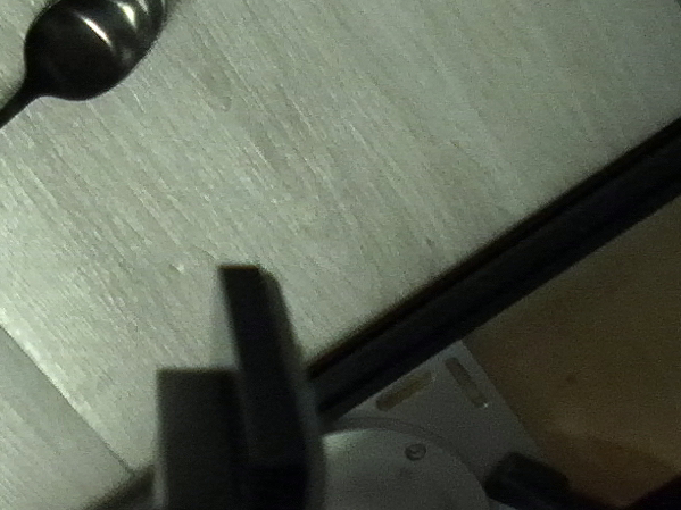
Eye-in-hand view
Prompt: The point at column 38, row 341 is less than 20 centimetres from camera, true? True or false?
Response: false

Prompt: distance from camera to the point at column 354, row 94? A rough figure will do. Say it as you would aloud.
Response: fifty-two centimetres

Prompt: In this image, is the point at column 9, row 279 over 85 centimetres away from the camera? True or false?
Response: false

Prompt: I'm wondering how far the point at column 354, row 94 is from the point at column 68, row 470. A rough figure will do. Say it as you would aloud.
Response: twenty-two centimetres

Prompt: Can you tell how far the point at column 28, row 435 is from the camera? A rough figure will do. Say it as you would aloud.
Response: fifty-five centimetres

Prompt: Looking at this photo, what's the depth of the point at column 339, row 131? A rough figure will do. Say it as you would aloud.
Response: fifty-three centimetres

